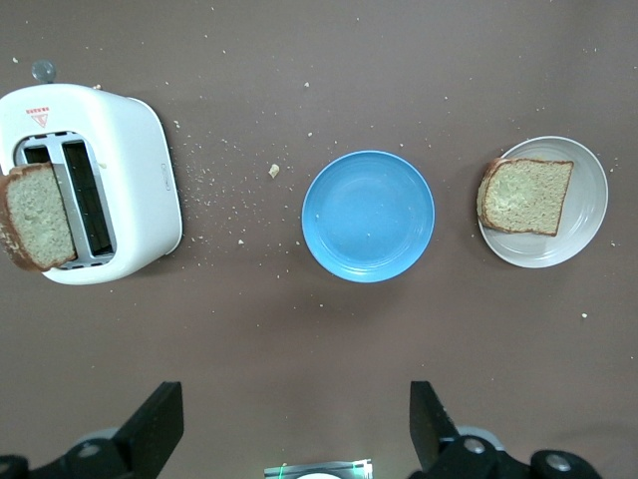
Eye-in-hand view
Is pixel (362, 342) nearer than 200 cm to the camera or not?
A) No
B) Yes
=> B) Yes
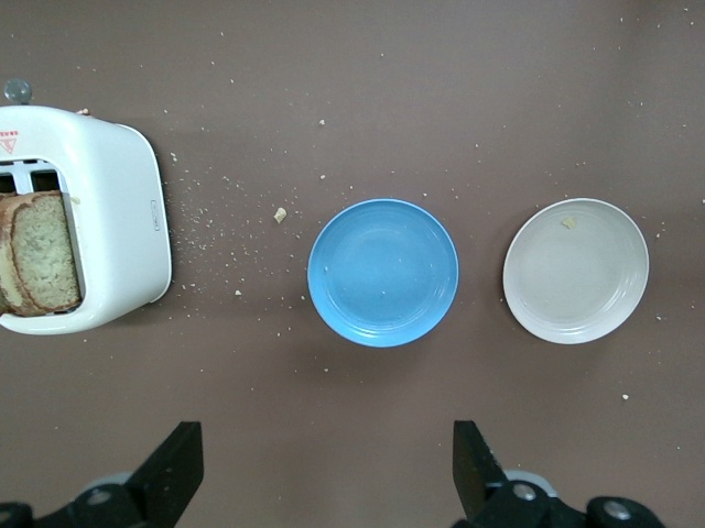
Is pixel (325, 360) nearer than 100 cm to the camera or not?
A) Yes
B) No
=> A) Yes
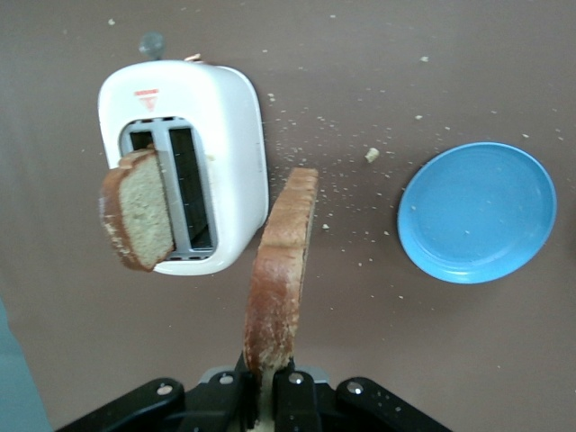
Is pixel (237, 211) nearer than 20 cm to the camera or not?
A) Yes
B) No
=> B) No
